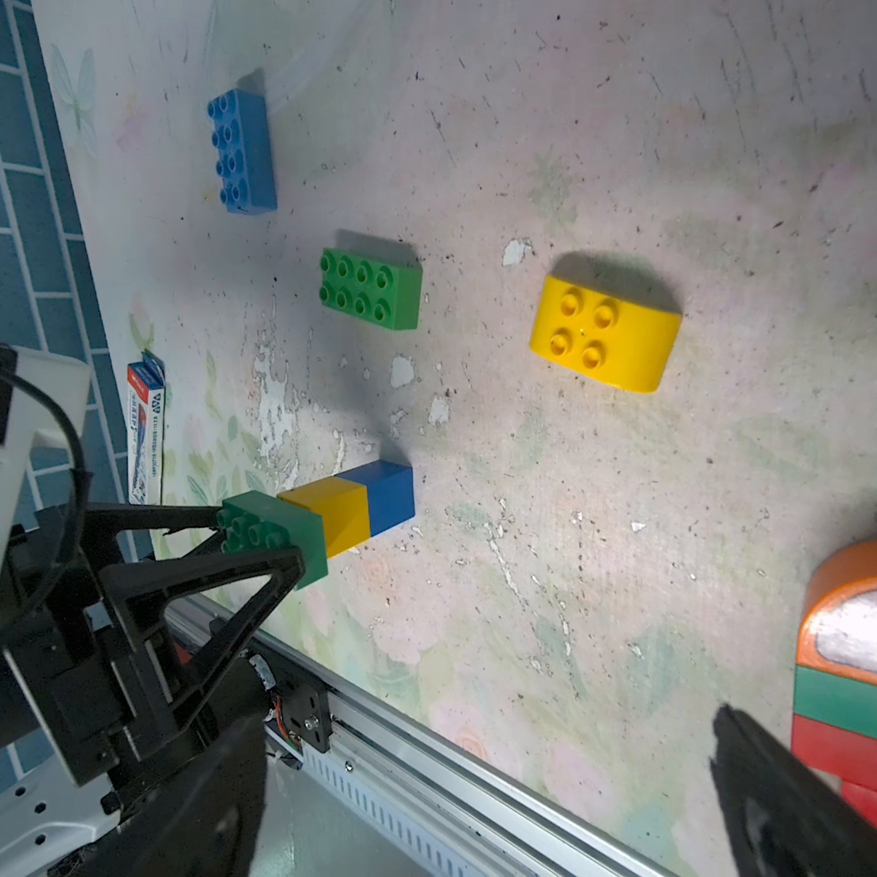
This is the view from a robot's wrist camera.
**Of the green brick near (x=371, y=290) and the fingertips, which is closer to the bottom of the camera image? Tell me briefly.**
The fingertips are closer to the bottom edge than the green brick near (x=371, y=290).

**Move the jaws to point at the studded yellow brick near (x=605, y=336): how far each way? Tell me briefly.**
5.1 centimetres to the right and 3.8 centimetres up.

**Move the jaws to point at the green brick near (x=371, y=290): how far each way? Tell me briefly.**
6.2 centimetres to the left and 4.0 centimetres up.

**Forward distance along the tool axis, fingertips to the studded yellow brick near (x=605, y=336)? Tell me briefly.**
13.8 centimetres along the approach axis.

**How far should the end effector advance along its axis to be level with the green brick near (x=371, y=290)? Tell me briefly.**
22.3 centimetres in the pointing direction.

